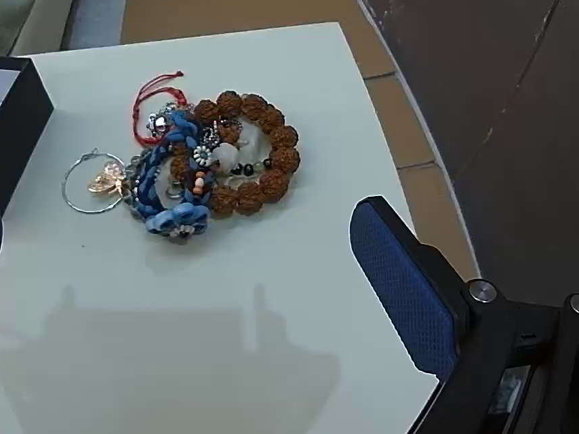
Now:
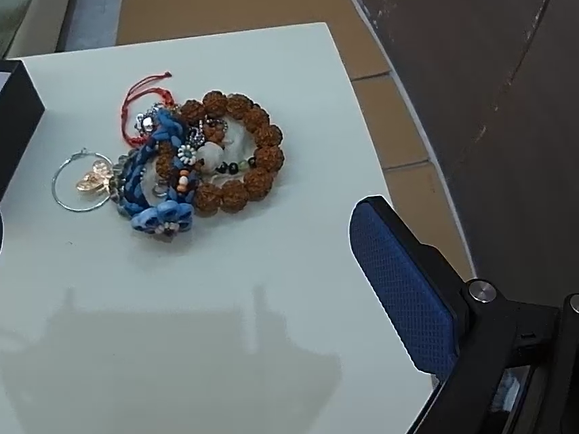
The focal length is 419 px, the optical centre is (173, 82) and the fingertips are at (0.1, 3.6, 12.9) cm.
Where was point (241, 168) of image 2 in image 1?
[256, 169]
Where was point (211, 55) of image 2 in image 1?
[225, 55]
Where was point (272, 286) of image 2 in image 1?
[277, 287]
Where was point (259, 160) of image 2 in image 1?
[275, 161]
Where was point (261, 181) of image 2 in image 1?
[277, 183]
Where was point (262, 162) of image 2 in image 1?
[279, 164]
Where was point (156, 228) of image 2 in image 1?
[171, 231]
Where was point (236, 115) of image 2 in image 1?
[251, 116]
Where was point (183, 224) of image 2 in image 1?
[198, 227]
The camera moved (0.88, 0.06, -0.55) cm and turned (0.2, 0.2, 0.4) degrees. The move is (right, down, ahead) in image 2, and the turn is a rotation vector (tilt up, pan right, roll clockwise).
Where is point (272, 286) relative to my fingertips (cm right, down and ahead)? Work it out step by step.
Same point in image 1: (277, 287)
Lens distortion: too large to triangulate
Estimated depth ≈ 22.2 cm
Right of the camera ≈ 5.9 cm
Down from the camera ≈ 12.1 cm
Offset = (right, down, depth) − fingertips = (5.9, 12.1, 22.2) − (0.1, 3.6, 12.9) = (5.8, 8.5, 9.3) cm
Between the fingers? no
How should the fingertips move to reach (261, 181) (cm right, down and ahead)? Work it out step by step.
Same point in image 1: (277, 183)
Lens distortion: too large to triangulate
Estimated depth ≈ 25.3 cm
Right of the camera ≈ 5.5 cm
Down from the camera ≈ 6.2 cm
Offset = (right, down, depth) − fingertips = (5.5, 6.2, 25.3) − (0.1, 3.6, 12.9) = (5.4, 2.6, 12.4) cm
Between the fingers? no
